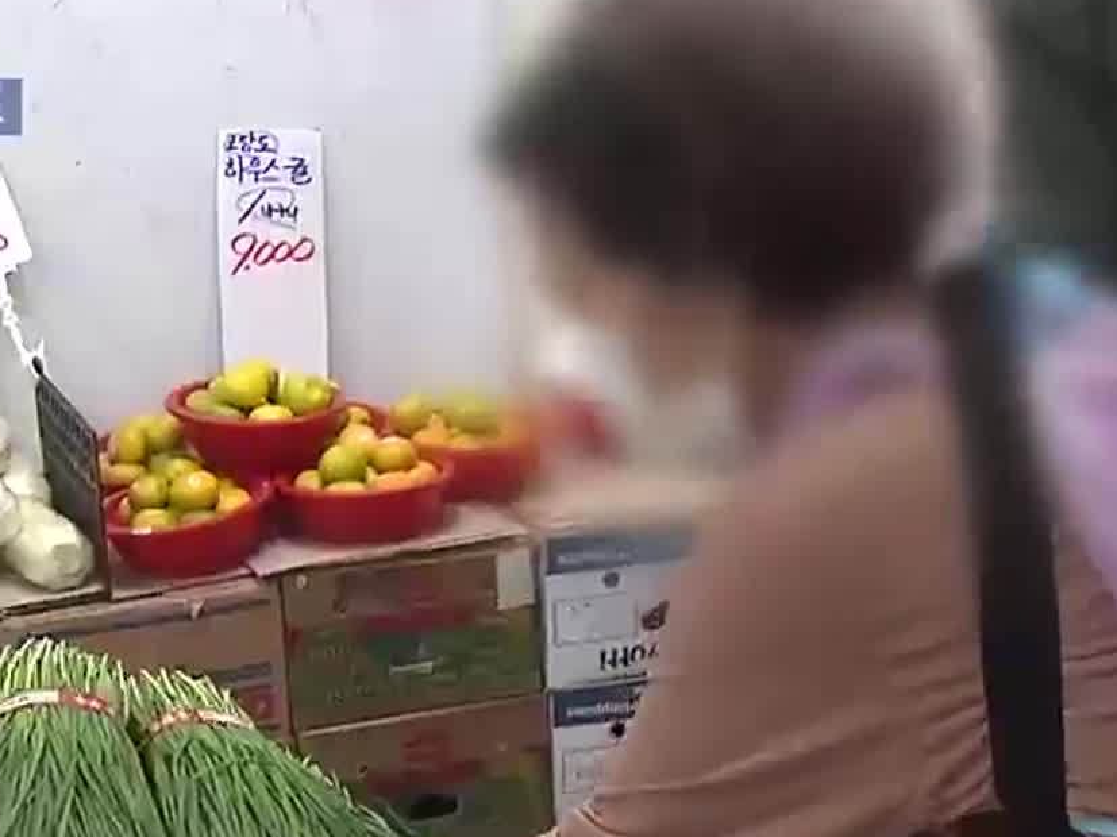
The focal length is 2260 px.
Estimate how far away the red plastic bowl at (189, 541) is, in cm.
225.8
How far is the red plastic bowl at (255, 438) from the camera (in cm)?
169.4
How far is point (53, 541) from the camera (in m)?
2.320
